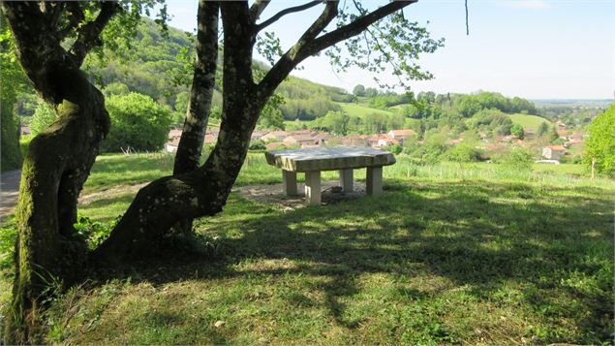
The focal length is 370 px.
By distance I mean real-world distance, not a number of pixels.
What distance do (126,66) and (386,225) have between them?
8.02m

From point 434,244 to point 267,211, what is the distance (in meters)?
3.11

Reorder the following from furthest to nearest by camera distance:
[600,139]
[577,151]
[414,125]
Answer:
[414,125]
[577,151]
[600,139]

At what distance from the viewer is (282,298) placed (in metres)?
3.03

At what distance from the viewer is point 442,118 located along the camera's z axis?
231 ft

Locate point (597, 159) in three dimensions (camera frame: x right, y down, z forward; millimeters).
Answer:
(25469, -1193, 32438)

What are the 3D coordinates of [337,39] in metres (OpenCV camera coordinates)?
(0.29, -1.29, 3.55)

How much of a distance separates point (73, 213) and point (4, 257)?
141 centimetres

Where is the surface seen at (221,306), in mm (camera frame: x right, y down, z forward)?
(-677, 1049, 2895)

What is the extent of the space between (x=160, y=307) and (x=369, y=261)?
6.66 ft

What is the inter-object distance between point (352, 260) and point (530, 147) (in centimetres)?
4745

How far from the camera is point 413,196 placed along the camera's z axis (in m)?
7.16

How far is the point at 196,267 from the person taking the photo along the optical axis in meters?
3.69

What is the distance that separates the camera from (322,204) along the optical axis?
274 inches

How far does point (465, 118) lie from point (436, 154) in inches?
1139

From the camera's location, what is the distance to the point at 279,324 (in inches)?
104

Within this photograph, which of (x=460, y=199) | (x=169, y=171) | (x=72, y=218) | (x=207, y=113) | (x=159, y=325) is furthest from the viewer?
(x=169, y=171)

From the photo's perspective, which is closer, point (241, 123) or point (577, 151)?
point (241, 123)

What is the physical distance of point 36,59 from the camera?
324 cm

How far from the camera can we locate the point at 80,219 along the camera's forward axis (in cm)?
399

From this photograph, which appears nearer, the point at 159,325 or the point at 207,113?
the point at 159,325

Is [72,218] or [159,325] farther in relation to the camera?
[72,218]

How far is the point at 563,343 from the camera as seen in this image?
2346 millimetres
